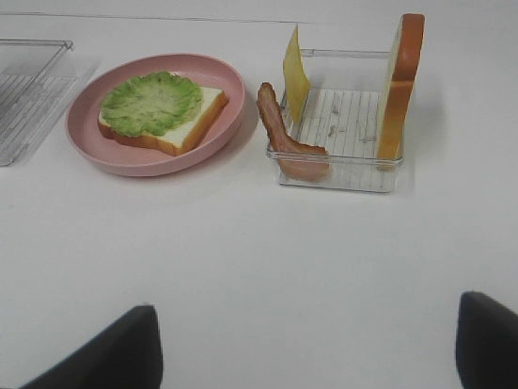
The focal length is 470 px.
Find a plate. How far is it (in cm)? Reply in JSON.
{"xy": [117, 159], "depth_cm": 52.1}
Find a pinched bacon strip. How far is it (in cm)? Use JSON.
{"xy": [312, 171], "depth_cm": 46.6}
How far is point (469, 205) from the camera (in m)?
0.46
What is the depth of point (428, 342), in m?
0.37
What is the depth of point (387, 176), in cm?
45.8
